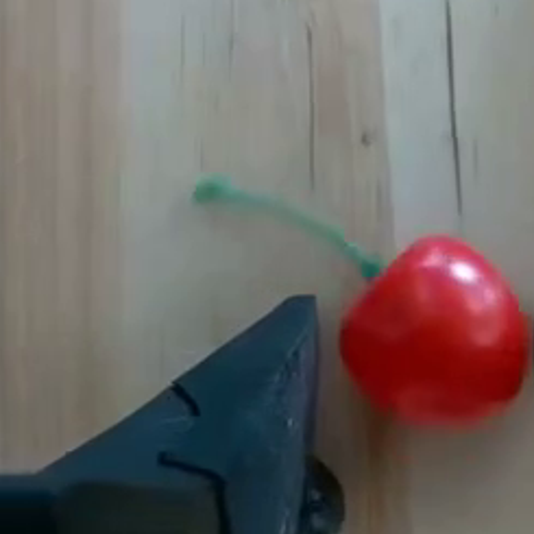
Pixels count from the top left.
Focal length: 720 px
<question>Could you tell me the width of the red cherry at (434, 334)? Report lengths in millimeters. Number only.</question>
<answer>25</answer>
